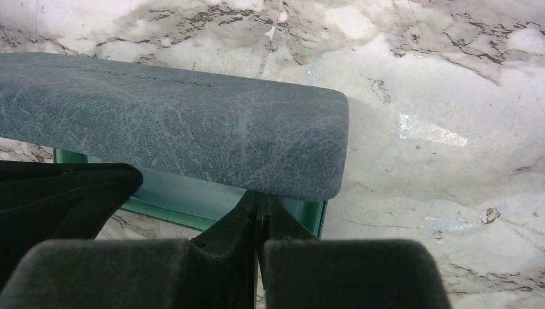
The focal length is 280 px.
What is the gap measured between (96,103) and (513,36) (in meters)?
0.160

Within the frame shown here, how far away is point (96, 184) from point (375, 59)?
0.149 meters

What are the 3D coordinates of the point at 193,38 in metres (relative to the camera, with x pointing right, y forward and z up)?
(-0.044, 0.150, 0.063)

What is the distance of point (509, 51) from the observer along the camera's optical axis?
119 mm

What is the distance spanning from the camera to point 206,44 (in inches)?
5.85

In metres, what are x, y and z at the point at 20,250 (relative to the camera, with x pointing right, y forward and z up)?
(-0.106, 0.115, -0.039)

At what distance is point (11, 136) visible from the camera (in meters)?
0.083

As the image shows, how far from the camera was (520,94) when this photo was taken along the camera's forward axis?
121 mm

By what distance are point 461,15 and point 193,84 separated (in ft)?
0.388

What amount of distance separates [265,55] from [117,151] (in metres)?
0.093

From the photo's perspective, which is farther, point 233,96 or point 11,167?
point 11,167

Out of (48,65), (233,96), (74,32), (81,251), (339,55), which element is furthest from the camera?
(74,32)

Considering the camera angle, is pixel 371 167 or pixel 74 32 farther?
pixel 74 32

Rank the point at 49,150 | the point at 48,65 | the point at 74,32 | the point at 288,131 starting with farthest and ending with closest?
the point at 49,150 → the point at 74,32 → the point at 48,65 → the point at 288,131

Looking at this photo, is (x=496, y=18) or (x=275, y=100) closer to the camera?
(x=275, y=100)

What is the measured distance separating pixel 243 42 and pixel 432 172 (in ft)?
0.377

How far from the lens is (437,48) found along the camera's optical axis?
4.91 inches

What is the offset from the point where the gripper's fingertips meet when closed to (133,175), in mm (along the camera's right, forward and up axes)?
(-75, 11, 7)

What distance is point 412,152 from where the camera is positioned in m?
0.135

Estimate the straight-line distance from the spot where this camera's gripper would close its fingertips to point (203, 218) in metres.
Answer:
0.042

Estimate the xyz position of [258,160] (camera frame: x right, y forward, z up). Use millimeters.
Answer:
(-4, 65, -1)

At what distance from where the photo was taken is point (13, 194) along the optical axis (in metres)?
0.107

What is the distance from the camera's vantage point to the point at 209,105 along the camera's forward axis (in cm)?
7.2

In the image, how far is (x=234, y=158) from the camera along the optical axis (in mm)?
66

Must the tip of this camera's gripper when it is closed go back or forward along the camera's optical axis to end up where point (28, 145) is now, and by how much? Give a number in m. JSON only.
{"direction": "forward", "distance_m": 0.040}

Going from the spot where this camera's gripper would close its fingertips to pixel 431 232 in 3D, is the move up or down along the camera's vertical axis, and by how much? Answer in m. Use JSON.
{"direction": "down", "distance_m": 0.020}

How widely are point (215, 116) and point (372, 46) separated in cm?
9.8
